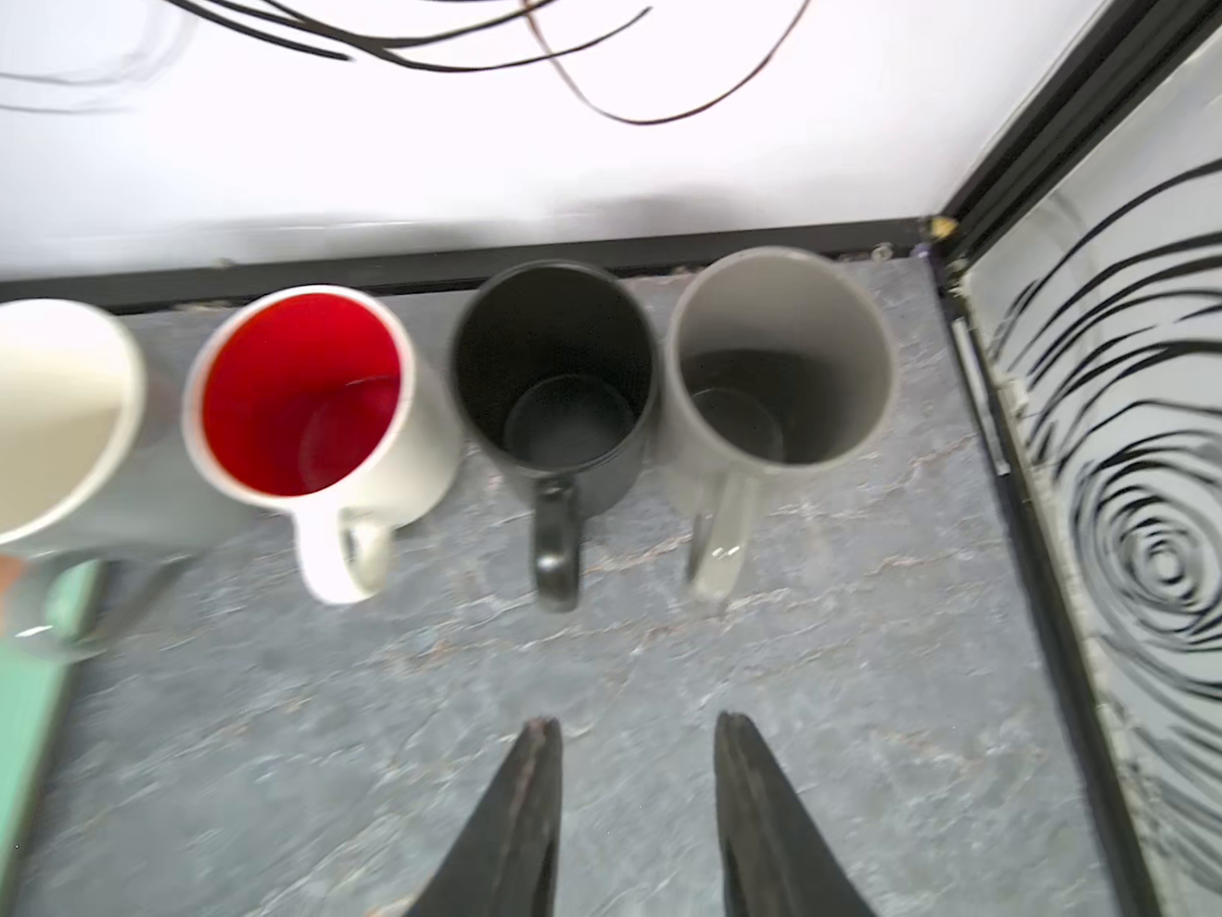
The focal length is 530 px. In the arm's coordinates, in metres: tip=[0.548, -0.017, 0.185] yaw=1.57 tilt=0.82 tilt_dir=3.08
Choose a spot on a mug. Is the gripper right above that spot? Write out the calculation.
Mug: pixel (556, 373)
Where the gripper would land: (615, 685)
Gap right in the picture ≈ -0.035 m
Gap up in the picture ≈ 0.141 m
Picture right, in the arm's axes = (cos(yaw), sin(yaw)) = (cos(1.57), sin(1.57)) = (0.001, 1.000)
Picture up, in the arm's axes = (-sin(yaw), cos(yaw)) = (-1.000, 0.001)
Move = gap right × picture right + gap up × picture up = -0.035 × (0.001, 1.000) + 0.141 × (-1.000, 0.001) = (-0.141, -0.035) m
Goal = tip + move = (0.548, -0.017) + (-0.141, -0.035) = (0.407, -0.052) m
Distance to move = √((-0.141)² + (-0.035)²) = 0.145 m
Lined up (within 0.02 m)? 0.145 ≥ 0.02, so no
